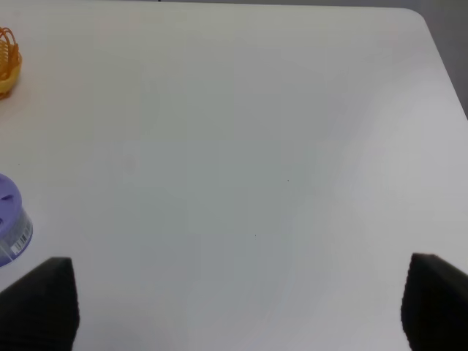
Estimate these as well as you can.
How far is it, along the gripper's heading, from the fingertips to the round purple-lidded jar at (10,219), in centimetres? Number only.
Answer: 22.0
Give me the side offset to the round purple-lidded jar at (10,219), measured from the fingertips. Measure in centimetres. Number only. Use signs: + is right.
Answer: -17.3
